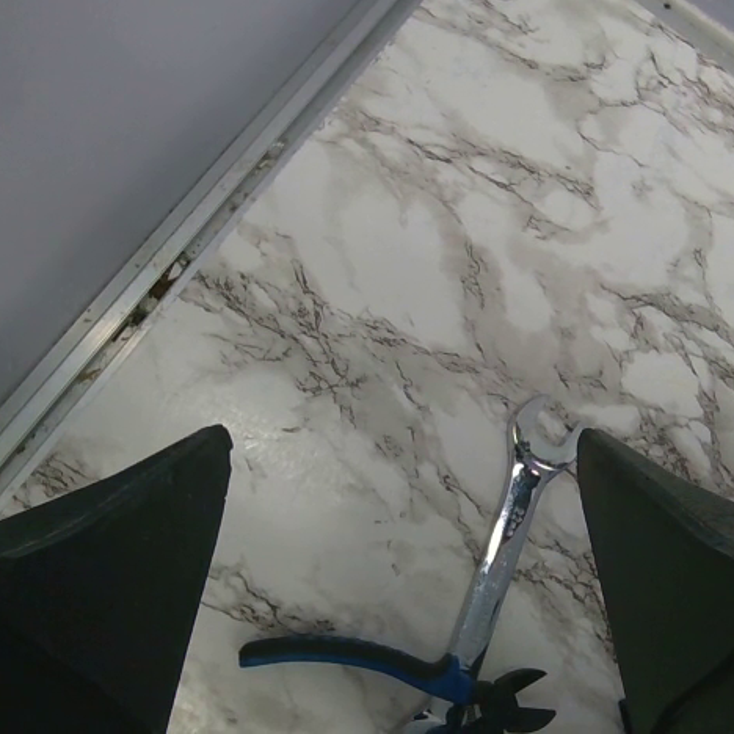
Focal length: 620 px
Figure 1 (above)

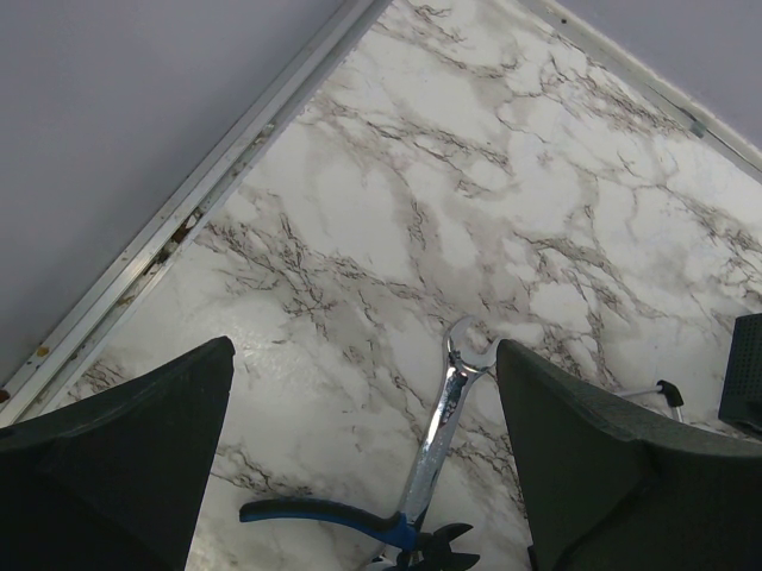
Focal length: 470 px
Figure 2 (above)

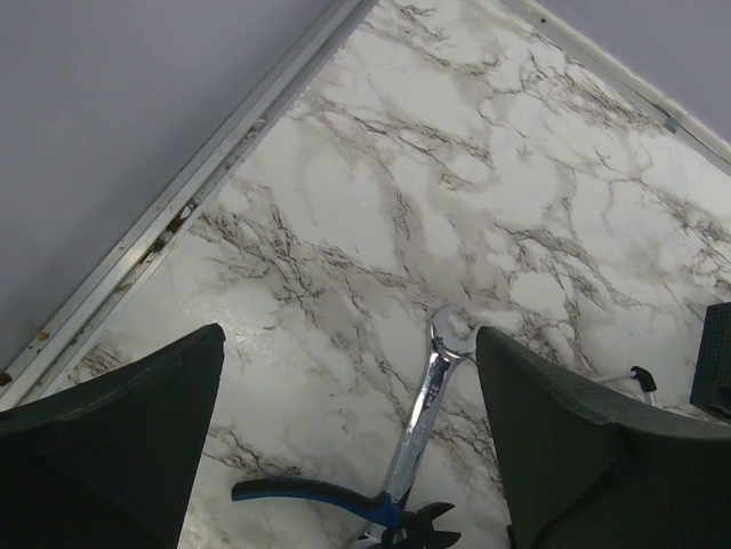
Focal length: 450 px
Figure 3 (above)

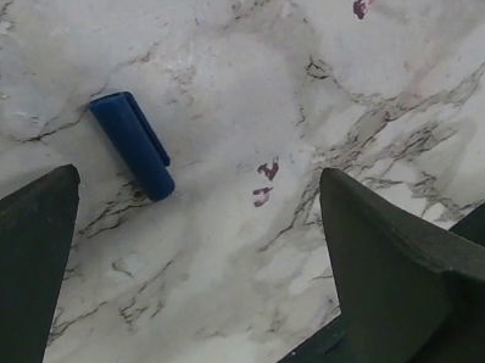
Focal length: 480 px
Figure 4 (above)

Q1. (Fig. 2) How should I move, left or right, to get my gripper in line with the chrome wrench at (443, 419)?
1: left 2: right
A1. 2

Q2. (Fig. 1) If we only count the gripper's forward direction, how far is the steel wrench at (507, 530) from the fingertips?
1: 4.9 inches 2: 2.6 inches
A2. 2

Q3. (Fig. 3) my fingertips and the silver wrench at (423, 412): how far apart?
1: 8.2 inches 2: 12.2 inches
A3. 1

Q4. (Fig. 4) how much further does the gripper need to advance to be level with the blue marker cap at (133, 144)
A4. 0.6 inches.

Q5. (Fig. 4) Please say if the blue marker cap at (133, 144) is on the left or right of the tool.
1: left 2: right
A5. 1

